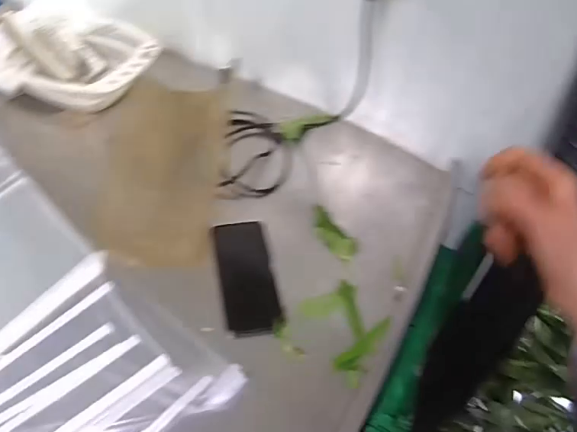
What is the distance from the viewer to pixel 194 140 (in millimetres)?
740

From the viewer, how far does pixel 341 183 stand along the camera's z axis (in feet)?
2.666

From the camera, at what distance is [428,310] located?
2.731ft

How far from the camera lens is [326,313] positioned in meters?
0.626

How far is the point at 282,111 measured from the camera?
87.1 cm

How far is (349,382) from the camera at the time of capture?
1.886 ft

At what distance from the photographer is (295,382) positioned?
55.4 centimetres

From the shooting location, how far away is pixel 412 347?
818mm

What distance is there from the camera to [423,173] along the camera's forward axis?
777mm
